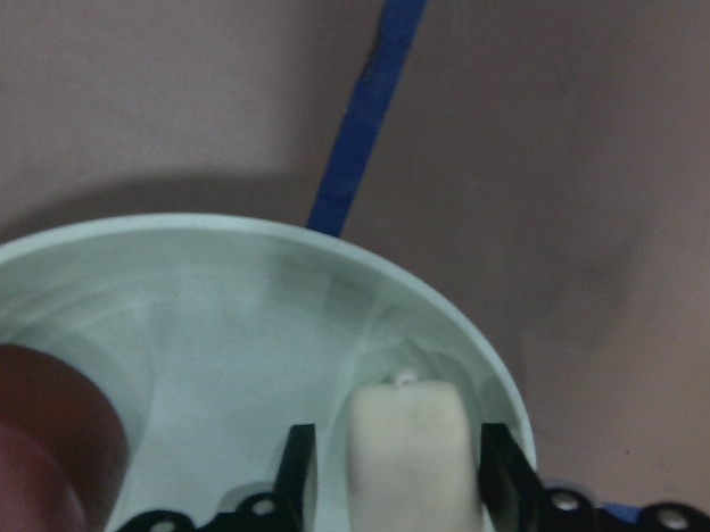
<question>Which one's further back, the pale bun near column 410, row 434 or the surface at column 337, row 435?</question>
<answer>the surface at column 337, row 435</answer>
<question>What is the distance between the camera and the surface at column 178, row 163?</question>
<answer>13.3 centimeters</answer>
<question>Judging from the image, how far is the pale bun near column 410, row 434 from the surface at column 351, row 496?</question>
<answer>2.3 centimeters</answer>
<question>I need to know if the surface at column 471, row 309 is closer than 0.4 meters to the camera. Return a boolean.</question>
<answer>true</answer>
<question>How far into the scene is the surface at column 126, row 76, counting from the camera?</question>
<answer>12.4 centimeters</answer>
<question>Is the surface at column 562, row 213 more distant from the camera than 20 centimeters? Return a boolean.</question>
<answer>false</answer>
